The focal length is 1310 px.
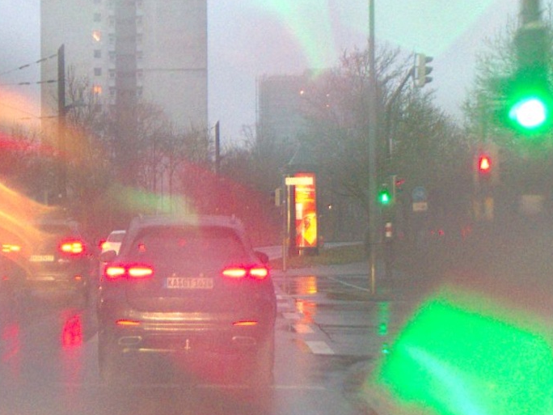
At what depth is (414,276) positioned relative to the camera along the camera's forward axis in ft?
35.7

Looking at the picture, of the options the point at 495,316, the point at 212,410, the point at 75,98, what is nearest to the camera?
the point at 495,316

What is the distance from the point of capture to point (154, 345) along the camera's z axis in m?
12.6

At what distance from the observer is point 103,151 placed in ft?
41.4

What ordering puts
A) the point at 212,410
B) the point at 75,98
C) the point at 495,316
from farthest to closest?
the point at 75,98, the point at 212,410, the point at 495,316

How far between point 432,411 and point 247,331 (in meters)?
2.35

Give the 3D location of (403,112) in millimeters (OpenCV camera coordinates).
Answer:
(1066, -751, 10970)

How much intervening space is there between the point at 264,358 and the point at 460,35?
363 centimetres

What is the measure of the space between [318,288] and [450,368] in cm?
220

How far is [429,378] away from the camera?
10.9 meters

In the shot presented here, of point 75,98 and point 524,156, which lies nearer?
point 524,156

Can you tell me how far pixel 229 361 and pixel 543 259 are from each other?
11.0 feet

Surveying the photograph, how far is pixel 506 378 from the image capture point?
10836 millimetres

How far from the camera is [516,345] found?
10852 mm

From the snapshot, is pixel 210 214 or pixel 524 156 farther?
pixel 210 214

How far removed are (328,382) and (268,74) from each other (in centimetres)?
3648

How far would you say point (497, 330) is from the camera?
10891mm

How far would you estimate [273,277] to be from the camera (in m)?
12.8

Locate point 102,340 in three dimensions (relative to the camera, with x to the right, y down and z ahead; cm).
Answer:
(-169, 123, 1260)

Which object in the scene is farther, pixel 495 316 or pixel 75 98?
pixel 75 98

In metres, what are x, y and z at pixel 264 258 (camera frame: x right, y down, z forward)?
(-0.11, 0.47, 12.77)

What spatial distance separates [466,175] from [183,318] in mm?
3211

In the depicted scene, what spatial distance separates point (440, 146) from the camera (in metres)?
11.0
